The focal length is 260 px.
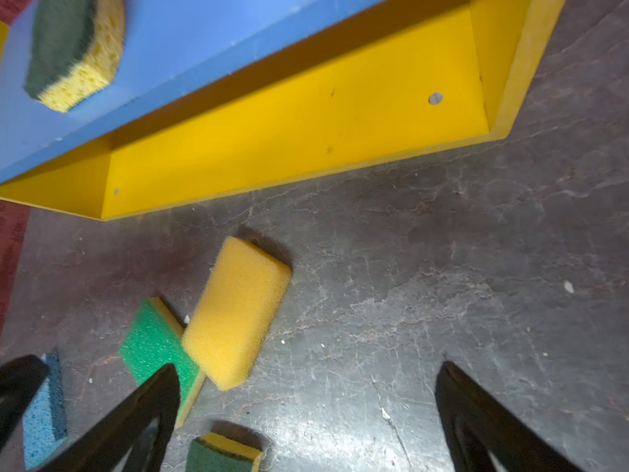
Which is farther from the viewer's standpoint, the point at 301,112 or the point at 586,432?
the point at 301,112

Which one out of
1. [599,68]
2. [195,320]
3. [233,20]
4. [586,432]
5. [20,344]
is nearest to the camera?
[233,20]

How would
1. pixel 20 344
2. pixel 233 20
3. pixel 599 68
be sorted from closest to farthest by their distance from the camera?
pixel 233 20 < pixel 599 68 < pixel 20 344

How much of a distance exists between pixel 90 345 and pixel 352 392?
1.235 feet

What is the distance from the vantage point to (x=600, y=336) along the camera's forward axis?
15.7cm

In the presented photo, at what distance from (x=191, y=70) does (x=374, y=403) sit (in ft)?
0.75

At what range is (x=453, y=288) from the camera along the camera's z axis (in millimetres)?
191

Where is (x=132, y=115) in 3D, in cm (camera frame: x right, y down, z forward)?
(-11.4, -7.0, 16.0)

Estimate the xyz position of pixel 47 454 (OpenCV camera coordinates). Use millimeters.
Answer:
(-357, 273, 343)

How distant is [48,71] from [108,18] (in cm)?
4.9

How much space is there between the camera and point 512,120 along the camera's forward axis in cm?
17.3

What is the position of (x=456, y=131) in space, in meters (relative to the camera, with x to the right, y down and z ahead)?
(0.102, -0.071, 0.196)

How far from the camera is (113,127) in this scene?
6.75 inches

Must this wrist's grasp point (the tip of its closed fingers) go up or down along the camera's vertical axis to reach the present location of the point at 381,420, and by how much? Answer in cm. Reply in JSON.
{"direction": "down", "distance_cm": 7.5}

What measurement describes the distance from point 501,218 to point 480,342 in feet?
0.26

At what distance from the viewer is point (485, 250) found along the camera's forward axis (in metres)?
0.19

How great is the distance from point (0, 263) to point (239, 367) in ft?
2.22

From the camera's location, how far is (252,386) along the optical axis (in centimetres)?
24.3

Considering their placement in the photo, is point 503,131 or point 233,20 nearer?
point 233,20

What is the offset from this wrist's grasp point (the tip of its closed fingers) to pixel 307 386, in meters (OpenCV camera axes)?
(-0.003, 0.067, 0.126)

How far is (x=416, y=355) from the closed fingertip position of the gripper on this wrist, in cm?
12.7

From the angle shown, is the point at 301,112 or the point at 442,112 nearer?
the point at 442,112

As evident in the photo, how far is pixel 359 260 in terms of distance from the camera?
0.727 feet

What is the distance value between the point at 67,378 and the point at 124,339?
0.13 meters

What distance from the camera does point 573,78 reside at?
18.2 centimetres

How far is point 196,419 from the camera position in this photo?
0.862 feet

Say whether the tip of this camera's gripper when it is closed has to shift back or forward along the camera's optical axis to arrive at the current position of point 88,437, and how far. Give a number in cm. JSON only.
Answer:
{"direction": "back", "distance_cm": 3.3}
